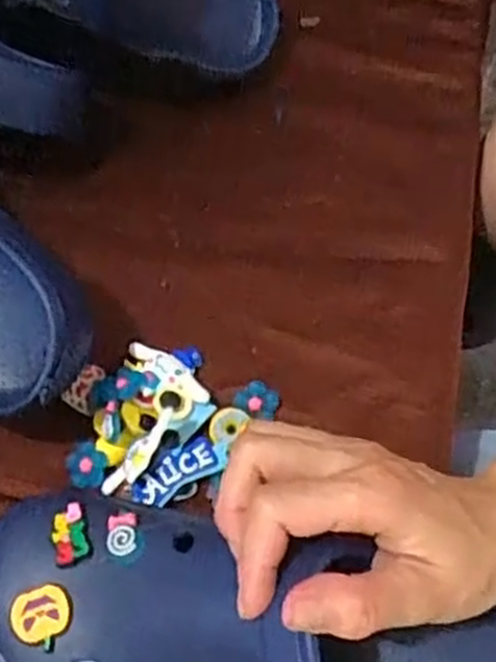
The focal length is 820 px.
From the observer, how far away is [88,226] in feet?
1.712

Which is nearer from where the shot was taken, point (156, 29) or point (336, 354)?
point (336, 354)

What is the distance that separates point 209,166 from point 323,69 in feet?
0.386

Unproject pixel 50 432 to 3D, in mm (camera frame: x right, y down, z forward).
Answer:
(-114, 58, 463)

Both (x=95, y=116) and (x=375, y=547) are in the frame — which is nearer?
(x=375, y=547)

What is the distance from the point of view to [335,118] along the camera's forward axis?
0.567 m

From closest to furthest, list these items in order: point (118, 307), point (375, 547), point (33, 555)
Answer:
point (375, 547)
point (33, 555)
point (118, 307)

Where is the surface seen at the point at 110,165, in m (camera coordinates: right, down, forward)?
(-0.093, -0.111, 0.546)

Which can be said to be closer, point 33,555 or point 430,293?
point 33,555

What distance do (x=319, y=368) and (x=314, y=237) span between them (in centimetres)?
9.6

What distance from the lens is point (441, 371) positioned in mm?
460

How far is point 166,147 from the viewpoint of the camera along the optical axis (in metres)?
0.564

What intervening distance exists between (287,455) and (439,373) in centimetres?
16.6

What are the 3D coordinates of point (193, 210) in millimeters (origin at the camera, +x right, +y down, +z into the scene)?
(-37, -79, 537)

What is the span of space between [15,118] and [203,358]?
18.8 centimetres

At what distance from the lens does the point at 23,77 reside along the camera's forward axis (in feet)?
1.619

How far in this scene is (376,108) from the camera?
57.4cm

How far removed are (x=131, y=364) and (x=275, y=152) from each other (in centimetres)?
18.7

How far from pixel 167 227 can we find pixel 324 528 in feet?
0.913

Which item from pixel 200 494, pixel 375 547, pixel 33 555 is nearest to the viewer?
pixel 375 547

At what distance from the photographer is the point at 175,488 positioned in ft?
1.395

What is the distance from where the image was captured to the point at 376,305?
0.491 m

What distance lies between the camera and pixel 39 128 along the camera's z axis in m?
0.503
